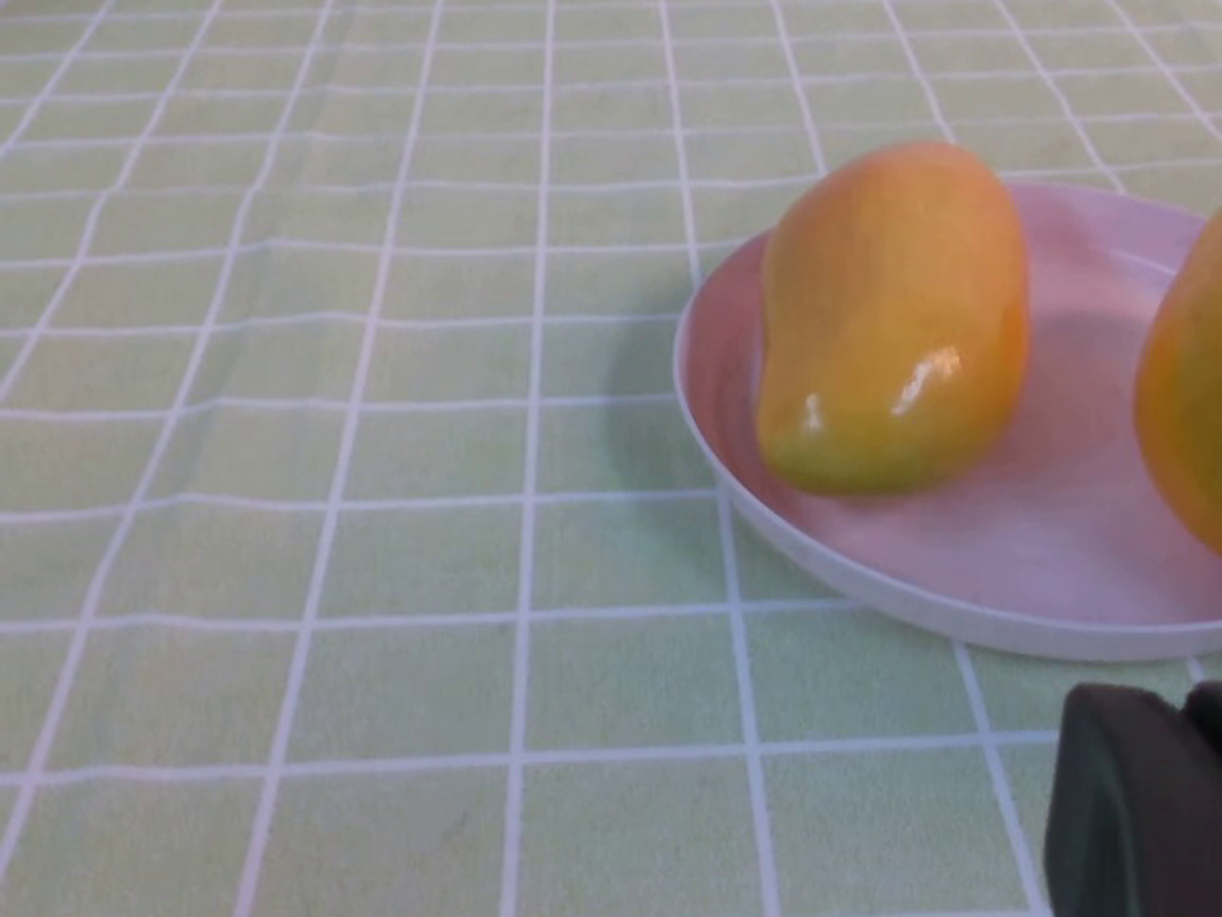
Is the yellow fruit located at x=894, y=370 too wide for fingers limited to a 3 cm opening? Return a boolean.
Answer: True
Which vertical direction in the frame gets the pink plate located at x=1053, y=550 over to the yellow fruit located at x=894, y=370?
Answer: up
